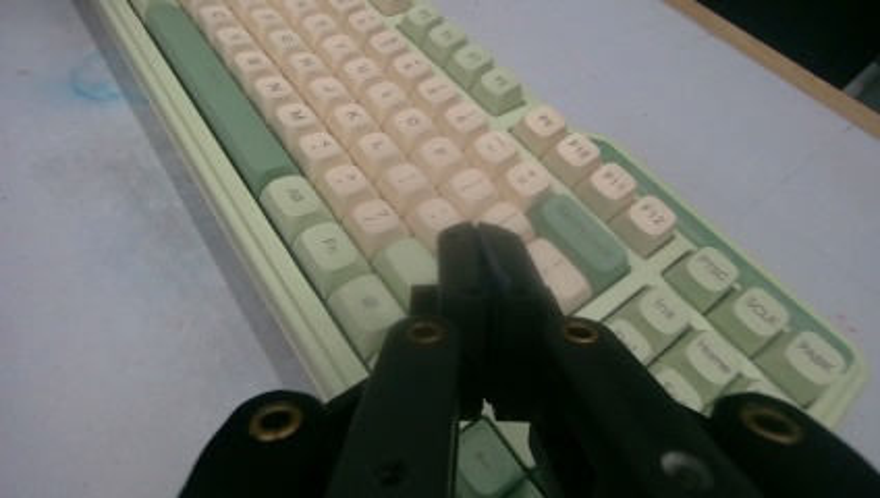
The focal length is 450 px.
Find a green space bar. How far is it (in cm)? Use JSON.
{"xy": [254, 150], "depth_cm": 16.0}
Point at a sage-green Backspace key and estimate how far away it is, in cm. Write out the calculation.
Location: (578, 235)
Endpoints: (543, 201), (617, 277)
Size in the image = √((617 - 543)² + (277 - 201)²) = 106 px
True size ≈ 3.6 cm
Distance = focal length × true size / size in the image = 450 × 3.6 / 106 = 15.3 cm
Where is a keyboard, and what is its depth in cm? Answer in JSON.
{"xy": [364, 137], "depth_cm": 17.0}
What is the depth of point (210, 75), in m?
0.179
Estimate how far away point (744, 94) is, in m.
0.309
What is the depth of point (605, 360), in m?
0.067
